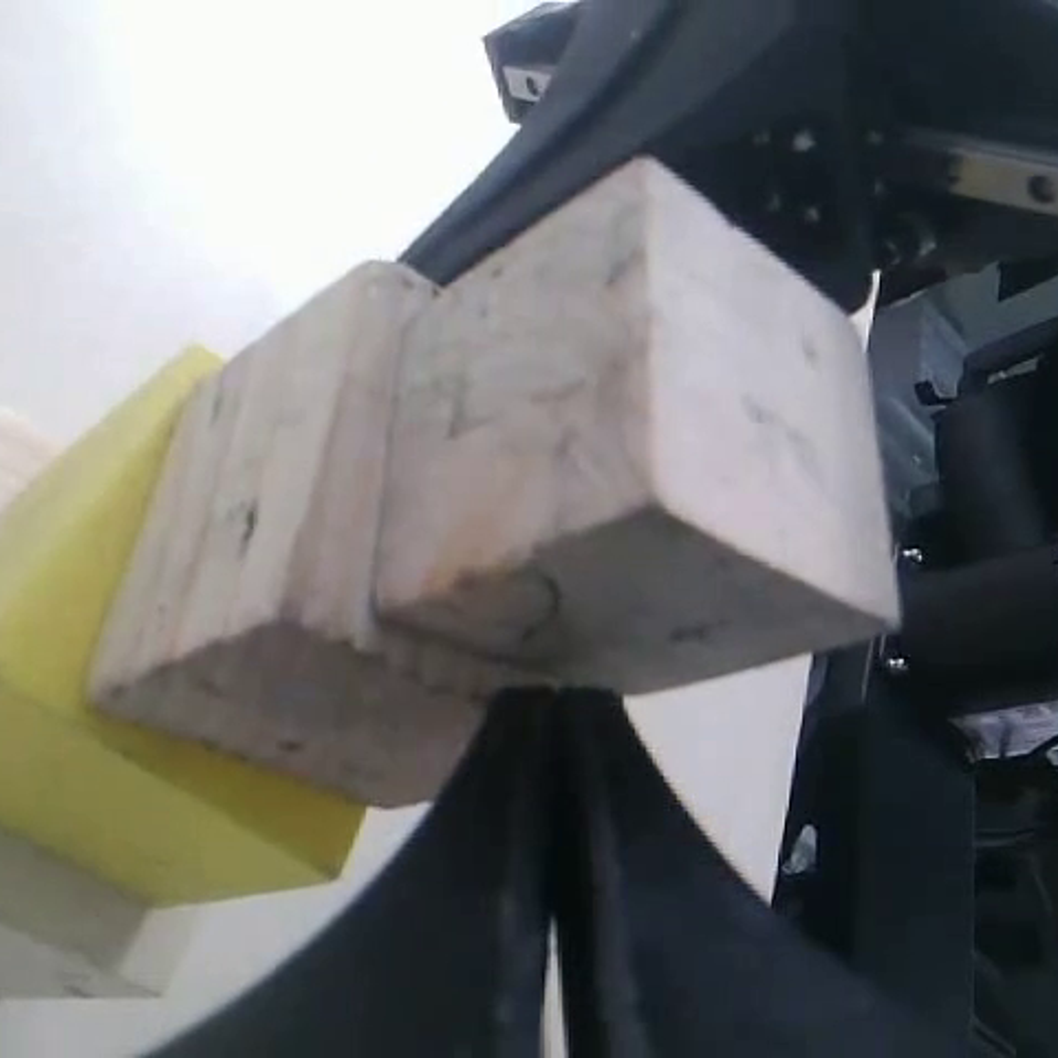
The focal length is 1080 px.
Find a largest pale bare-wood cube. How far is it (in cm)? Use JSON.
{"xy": [633, 479], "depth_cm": 8.8}
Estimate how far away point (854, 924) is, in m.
0.478
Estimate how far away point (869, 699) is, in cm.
50.4
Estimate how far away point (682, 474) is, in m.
0.090
